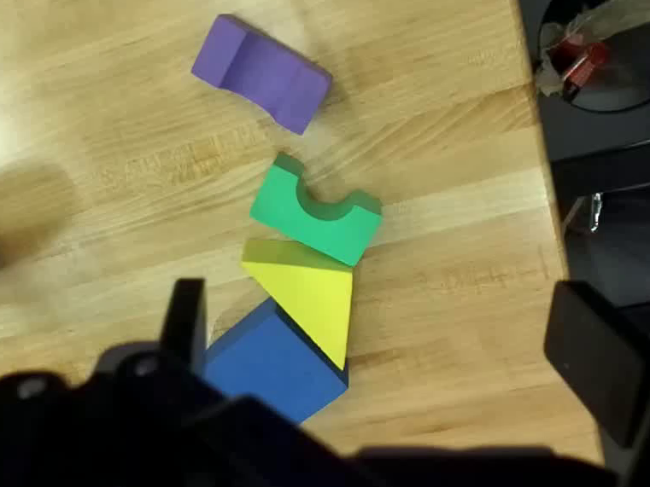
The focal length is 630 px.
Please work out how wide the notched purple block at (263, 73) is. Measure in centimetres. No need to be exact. roughly 4 cm
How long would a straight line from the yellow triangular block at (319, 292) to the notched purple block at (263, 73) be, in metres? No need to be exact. Approximately 0.14 m.
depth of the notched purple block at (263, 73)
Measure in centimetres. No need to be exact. Around 37 cm.
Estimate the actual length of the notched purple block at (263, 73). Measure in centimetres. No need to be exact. around 8 cm
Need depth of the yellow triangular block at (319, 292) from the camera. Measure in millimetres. About 399 mm from the camera.
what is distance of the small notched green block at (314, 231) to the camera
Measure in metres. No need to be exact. I'd say 0.39 m.
